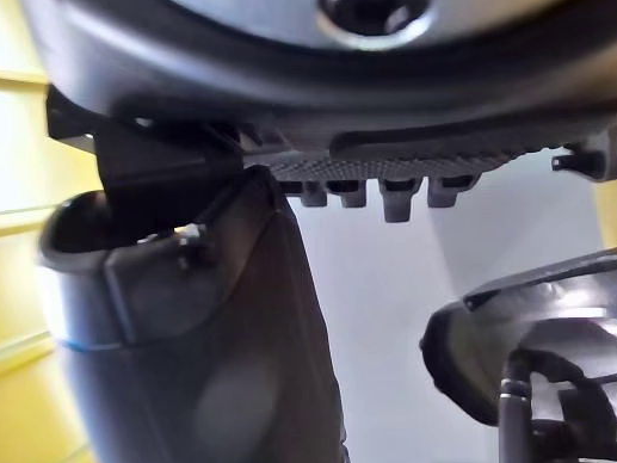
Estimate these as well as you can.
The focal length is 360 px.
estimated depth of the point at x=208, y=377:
2.2 inches
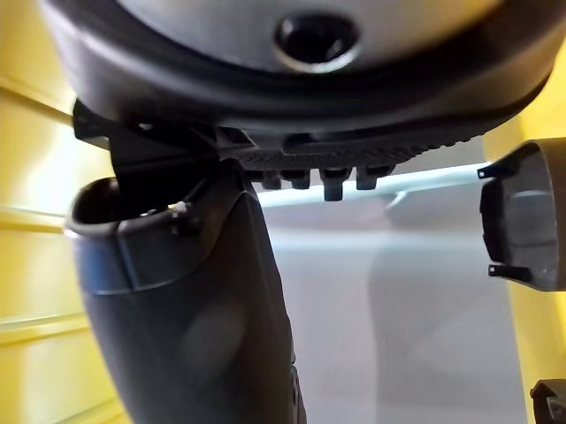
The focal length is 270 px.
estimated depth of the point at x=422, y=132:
2.4 inches
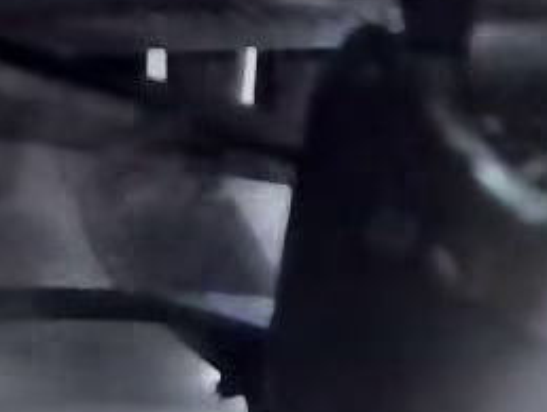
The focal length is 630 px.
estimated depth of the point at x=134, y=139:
3.8 inches
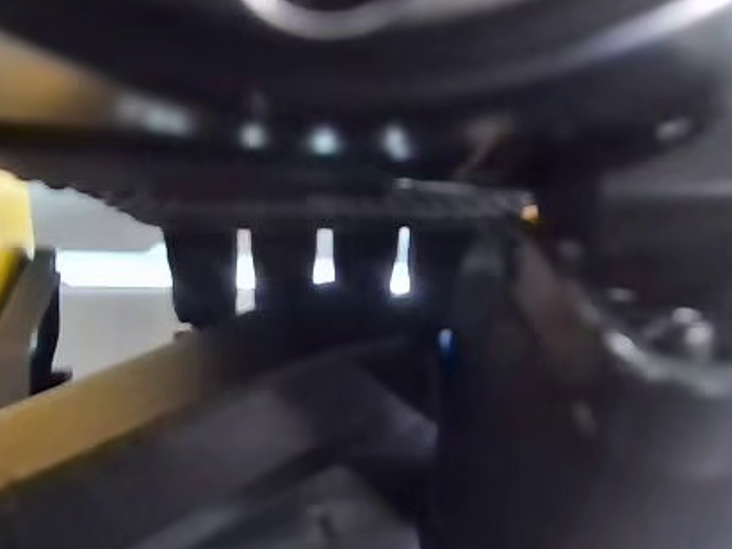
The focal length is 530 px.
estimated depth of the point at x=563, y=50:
1.9 inches
